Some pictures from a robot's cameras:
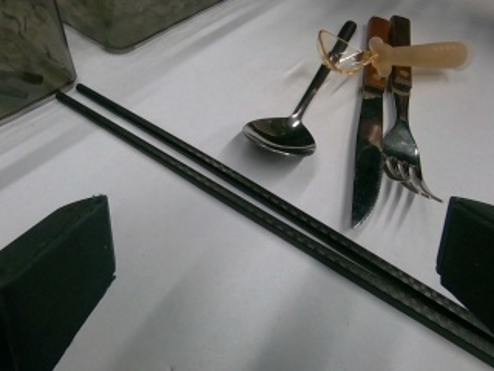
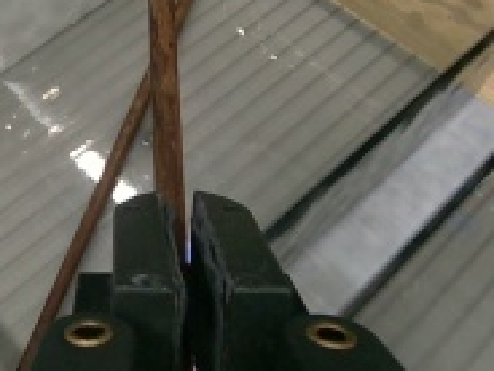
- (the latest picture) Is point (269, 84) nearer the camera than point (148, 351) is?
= No
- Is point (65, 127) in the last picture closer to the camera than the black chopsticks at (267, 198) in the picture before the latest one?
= No
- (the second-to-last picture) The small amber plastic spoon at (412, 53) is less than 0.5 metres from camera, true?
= Yes
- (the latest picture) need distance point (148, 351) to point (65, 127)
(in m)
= 0.186
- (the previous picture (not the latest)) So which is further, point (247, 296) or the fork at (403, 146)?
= fork at (403, 146)
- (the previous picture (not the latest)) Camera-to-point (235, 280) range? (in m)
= 0.131
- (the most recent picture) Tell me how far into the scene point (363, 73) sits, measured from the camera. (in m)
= 0.271
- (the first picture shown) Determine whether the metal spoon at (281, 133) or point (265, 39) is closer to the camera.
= metal spoon at (281, 133)
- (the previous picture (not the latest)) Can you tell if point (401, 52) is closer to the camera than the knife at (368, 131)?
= No
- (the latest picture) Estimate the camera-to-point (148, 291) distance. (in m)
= 0.070
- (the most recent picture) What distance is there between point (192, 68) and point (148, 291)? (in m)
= 0.203
